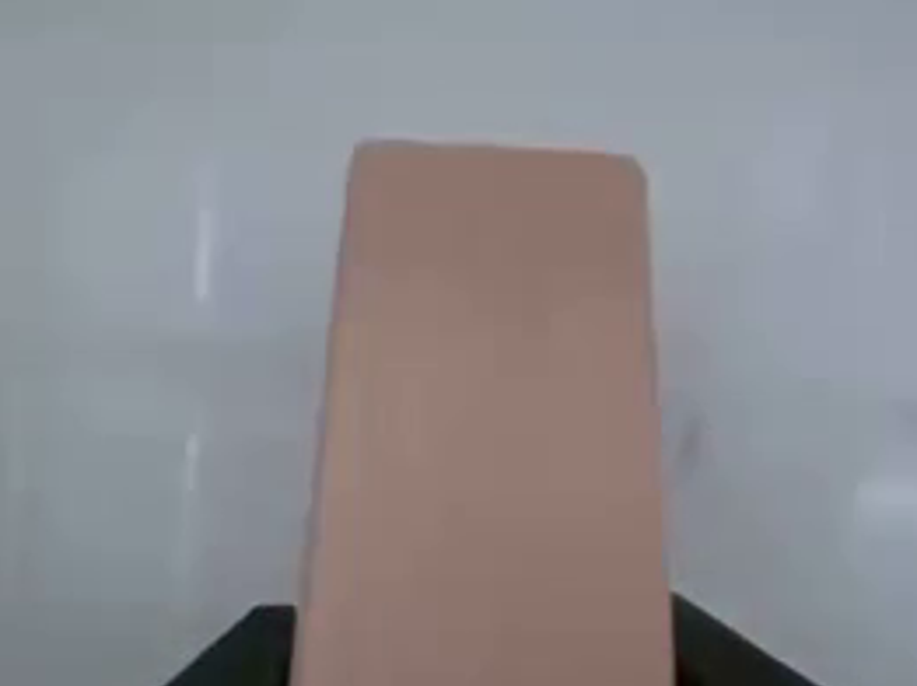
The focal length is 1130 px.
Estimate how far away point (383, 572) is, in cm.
8.3
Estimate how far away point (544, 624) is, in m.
0.081
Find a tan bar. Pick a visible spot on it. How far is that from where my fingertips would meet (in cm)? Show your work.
Where the fingertips would meet: pixel (436, 643), depth ~ 10.9 cm
Tan bar: pixel (484, 670), depth ~ 7.9 cm
Forward = object depth - fingertip depth = 7.9 - 10.9 = -3.0 cm
Right of the fingertips ~ 0.0 cm
Down from the fingertips ~ -0.3 cm
Total distance = sqrt(forward**2 + right**2 + down**2) = sqrt((-3.0)**2 + 0.0**2 + (-0.3)**2) = 3.0 cm
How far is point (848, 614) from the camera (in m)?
0.135
